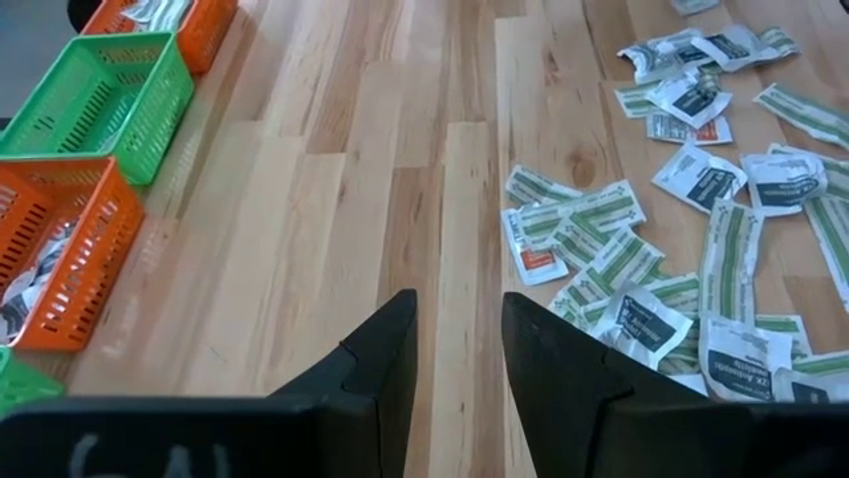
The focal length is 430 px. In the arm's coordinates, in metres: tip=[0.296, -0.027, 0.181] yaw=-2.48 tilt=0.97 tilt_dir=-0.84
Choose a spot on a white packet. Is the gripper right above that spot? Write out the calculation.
White packet: at (699, 178)
Going straight down, the gripper lands at: (477, 445)
Offset right in the picture ≈ 0.177 m
Offset up in the picture ≈ 0.173 m
Picture right, in the arm's axes = (cos(yaw), sin(yaw)) = (cos(-2.48), sin(-2.48)) = (-0.789, -0.614)
Picture up, in the arm's axes = (-sin(yaw), cos(yaw)) = (0.614, -0.789)
Move = offset right × picture right + offset up × picture up = 0.177 × (-0.789, -0.614) + 0.173 × (0.614, -0.789) = (-0.033, -0.245) m
New position = tip + move = (0.296, -0.027) + (-0.033, -0.245) = (0.263, -0.272) m
Length of the move = √((-0.033)² + (-0.245)²) = 0.247 m
Lined up (within 0.02 m)? 0.247 ≥ 0.02, so no
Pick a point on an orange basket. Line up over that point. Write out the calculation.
Orange basket: at (69, 190)
Going straight down, the gripper lands at: (477, 445)
Offset right in the picture ≈ -0.330 m
Offset up in the picture ≈ 0.196 m
Picture right, in the arm's axes = (cos(yaw), sin(yaw)) = (cos(-2.48), sin(-2.48)) = (-0.789, -0.614)
Picture up, in the arm's axes = (-sin(yaw), cos(yaw)) = (0.614, -0.789)
Move = offset right × picture right + offset up × picture up = -0.330 × (-0.789, -0.614) + 0.196 × (0.614, -0.789) = (0.381, 0.048) m
New position = tip + move = (0.296, -0.027) + (0.381, 0.048) = (0.677, 0.021) m
Length of the move = √(0.381² + 0.048²) = 0.384 m
Lined up to begin with (within 0.02 m)? 0.384 ≥ 0.02, so no
